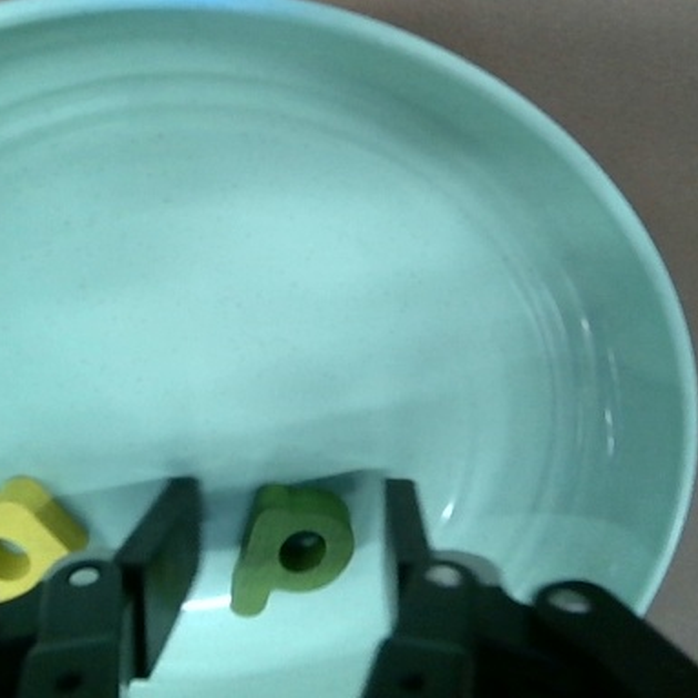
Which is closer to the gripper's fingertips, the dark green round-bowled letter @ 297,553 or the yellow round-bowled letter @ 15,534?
the dark green round-bowled letter
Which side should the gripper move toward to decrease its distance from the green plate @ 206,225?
left
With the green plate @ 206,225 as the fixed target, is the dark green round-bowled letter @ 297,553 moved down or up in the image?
up
